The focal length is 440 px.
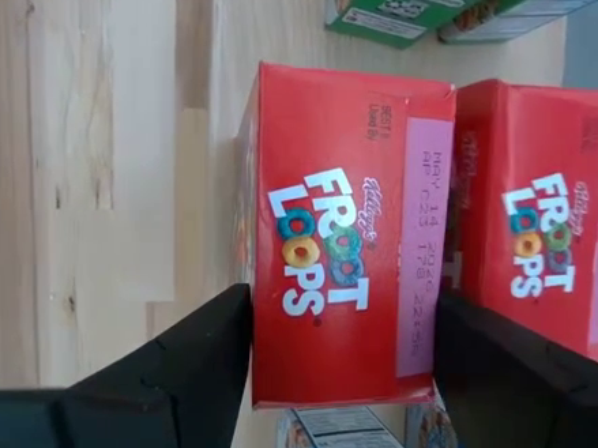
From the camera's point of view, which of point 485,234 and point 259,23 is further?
point 259,23

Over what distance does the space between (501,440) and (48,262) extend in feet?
1.072

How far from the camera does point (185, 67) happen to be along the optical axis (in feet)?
1.106

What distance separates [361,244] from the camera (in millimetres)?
90

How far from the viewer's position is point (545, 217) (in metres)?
0.101

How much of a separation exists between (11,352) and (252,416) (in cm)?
21.0

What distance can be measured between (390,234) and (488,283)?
0.087 ft

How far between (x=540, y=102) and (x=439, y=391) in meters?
0.068

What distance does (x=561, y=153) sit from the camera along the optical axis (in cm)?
10.1

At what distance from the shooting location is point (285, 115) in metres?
0.087

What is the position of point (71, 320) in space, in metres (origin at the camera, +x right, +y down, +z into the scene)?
(-0.170, 0.072, 0.323)

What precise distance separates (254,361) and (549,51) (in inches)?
9.95

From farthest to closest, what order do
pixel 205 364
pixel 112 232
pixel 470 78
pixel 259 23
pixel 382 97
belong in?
pixel 112 232 → pixel 470 78 → pixel 259 23 → pixel 382 97 → pixel 205 364

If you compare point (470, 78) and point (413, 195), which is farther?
point (470, 78)

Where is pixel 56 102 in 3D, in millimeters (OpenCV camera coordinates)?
(-174, -87, 312)

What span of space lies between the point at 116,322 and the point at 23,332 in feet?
0.208

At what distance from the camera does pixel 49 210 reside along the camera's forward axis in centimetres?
31.5

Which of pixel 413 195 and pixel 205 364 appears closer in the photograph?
pixel 205 364

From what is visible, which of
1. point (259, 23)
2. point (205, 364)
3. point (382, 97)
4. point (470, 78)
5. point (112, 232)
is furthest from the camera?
point (112, 232)

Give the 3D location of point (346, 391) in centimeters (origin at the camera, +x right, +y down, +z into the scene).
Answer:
(1.0, 3.5, 9.2)

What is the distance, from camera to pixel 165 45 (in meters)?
0.332

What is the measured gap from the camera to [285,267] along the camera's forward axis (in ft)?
0.290

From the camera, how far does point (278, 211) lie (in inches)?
3.44
